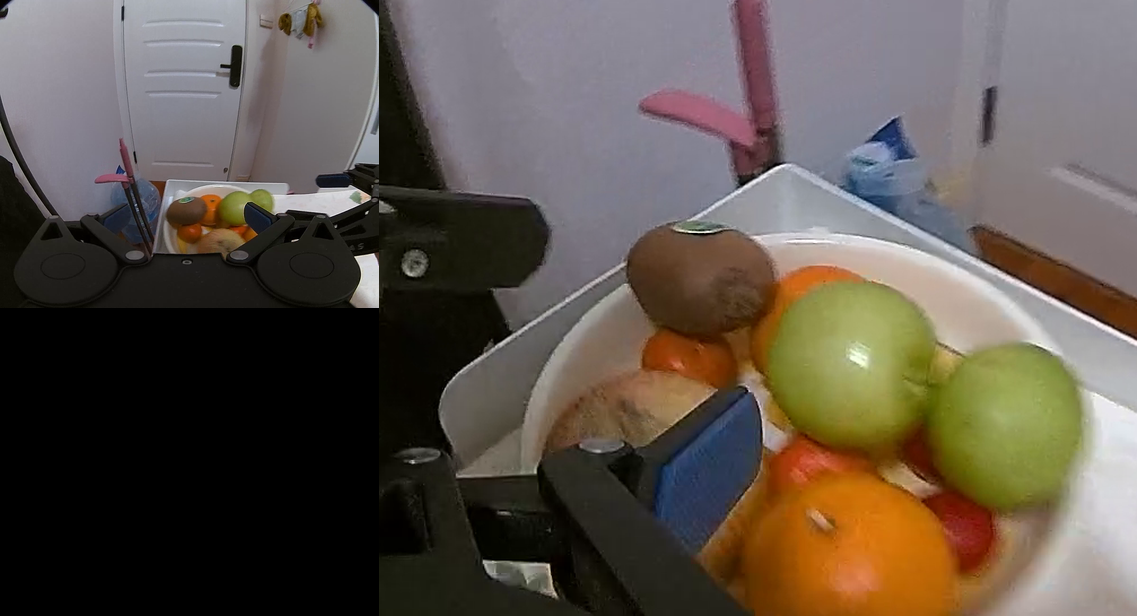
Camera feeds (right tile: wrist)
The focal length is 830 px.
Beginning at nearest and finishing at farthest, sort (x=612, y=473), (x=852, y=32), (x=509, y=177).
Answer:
(x=612, y=473) → (x=509, y=177) → (x=852, y=32)

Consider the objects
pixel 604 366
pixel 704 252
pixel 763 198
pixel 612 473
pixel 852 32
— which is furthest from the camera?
pixel 852 32

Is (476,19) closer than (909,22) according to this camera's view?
Yes

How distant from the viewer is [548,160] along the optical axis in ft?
2.853

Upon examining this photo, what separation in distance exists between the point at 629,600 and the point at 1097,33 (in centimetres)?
125.1

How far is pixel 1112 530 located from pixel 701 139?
2.694ft

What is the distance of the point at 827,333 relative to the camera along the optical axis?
253mm

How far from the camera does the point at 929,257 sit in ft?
1.109

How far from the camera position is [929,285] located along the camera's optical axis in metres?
0.337

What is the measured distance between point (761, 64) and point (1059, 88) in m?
0.883

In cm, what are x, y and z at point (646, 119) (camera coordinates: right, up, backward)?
(-13.2, 20.9, -94.5)

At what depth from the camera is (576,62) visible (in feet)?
2.734

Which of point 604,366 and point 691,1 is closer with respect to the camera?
point 604,366

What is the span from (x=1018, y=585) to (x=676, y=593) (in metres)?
0.201

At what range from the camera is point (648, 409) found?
249 mm

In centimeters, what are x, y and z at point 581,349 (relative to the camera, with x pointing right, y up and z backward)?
(-6.9, -1.6, -32.2)

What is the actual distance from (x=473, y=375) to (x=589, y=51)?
1.974 feet

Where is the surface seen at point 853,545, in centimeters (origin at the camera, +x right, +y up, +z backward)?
(2.3, -6.3, -21.7)

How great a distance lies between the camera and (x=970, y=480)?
248 mm

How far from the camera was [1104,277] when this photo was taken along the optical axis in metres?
1.388

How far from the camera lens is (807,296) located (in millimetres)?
267

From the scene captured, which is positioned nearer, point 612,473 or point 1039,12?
point 612,473

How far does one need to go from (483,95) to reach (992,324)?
2.019 ft
